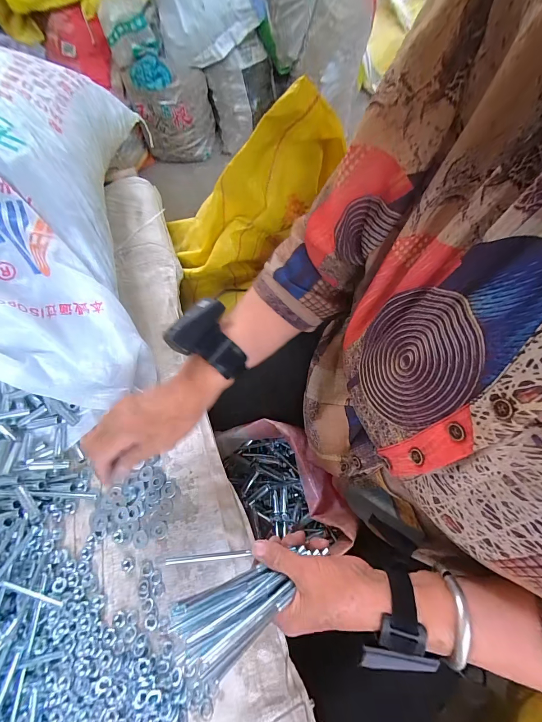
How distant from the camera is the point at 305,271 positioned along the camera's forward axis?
0.338 meters

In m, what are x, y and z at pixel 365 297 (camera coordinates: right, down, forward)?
(0.084, -0.056, 0.274)

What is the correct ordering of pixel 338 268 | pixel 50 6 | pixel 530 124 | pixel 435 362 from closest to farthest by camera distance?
pixel 530 124 → pixel 435 362 → pixel 338 268 → pixel 50 6

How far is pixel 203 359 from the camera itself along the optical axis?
33.1 centimetres

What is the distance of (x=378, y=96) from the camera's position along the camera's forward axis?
18.8 centimetres

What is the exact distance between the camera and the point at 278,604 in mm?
276

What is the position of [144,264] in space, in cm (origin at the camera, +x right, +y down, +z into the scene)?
(-21.4, -16.4, 52.6)

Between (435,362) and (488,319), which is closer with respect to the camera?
(488,319)

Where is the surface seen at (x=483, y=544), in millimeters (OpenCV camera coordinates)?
(161, 139, 235)

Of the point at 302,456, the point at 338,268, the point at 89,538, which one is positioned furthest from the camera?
the point at 302,456

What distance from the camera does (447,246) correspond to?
0.199 meters

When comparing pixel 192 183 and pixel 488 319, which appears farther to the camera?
pixel 192 183

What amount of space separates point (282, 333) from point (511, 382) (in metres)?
0.225

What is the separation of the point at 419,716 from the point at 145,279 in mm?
734

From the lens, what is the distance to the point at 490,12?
5.76 inches

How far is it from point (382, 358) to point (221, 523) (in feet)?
0.867

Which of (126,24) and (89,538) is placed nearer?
(89,538)

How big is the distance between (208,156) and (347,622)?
61.22 inches

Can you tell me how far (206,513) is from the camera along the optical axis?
1.203 ft

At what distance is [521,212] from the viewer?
0.161 meters

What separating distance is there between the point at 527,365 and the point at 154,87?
1326mm

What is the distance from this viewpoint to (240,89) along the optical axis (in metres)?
1.162

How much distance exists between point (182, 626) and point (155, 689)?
0.050 m
